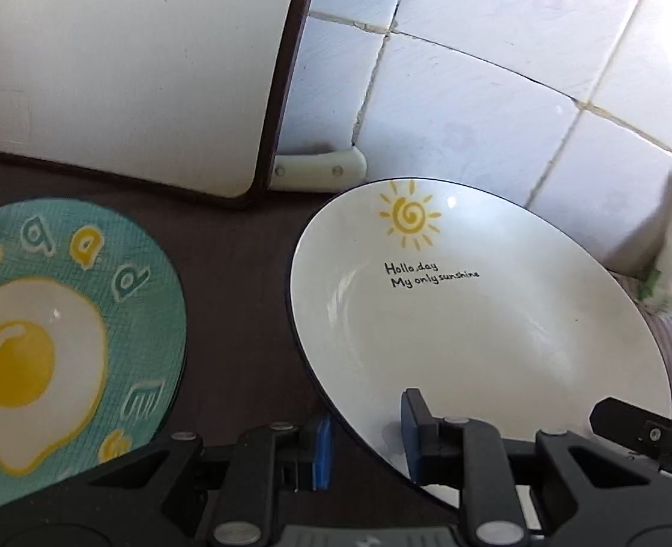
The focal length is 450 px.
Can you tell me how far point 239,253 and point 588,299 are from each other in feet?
0.68

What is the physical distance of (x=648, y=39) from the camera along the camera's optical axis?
0.23 metres

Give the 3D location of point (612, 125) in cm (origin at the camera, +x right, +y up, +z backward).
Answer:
(21.0, 11.8, -28.5)

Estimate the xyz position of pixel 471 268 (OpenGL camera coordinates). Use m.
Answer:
(0.068, 0.003, -0.219)

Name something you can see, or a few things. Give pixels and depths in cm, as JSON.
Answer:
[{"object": "white cutting board", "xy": [133, 61], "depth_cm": 24.7}, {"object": "tiled wall", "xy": [511, 109], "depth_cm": 29.7}]

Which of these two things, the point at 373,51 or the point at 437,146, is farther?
the point at 437,146

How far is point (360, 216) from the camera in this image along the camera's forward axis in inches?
8.49

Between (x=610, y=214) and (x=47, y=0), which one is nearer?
(x=47, y=0)

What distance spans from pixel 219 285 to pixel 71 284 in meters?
0.09

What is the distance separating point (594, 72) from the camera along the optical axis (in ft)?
0.86

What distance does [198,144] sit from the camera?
0.914 ft

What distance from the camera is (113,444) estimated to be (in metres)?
0.17

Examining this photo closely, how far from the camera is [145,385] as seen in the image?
19.0cm

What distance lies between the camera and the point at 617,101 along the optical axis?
0.27 m

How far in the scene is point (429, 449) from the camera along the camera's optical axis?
100mm

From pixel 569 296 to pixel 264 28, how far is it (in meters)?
0.23

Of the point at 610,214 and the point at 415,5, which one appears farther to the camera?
the point at 610,214

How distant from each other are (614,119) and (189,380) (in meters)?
0.34
